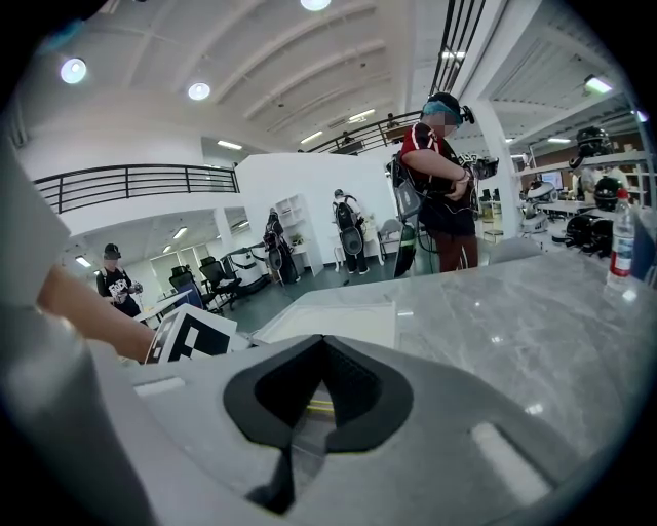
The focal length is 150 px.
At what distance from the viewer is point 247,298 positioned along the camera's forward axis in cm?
314.1

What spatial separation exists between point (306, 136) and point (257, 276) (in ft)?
20.274

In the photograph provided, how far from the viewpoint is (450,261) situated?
0.839 meters

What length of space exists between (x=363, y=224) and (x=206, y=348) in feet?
9.943

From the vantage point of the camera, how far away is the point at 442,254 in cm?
87.0

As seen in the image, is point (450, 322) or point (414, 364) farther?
point (450, 322)

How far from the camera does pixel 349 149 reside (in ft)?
13.281

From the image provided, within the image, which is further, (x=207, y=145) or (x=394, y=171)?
(x=207, y=145)

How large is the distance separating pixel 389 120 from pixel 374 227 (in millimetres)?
3748

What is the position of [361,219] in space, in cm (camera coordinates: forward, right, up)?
(286.9, 67.4, 79.0)

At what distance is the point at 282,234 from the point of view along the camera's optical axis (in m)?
3.508

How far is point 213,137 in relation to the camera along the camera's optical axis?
3401 millimetres

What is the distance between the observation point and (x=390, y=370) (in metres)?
0.061

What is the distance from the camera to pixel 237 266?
10.917 ft

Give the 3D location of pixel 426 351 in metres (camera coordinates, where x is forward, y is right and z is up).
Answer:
(0.230, 0.182, -0.166)

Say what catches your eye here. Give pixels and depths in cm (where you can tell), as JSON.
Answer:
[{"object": "lid", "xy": [329, 321], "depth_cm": 28.9}, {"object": "yellow knife", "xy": [319, 407]}, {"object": "water bottle", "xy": [619, 239]}]

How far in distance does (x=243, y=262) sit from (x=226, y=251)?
918mm

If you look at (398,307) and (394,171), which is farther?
(394,171)
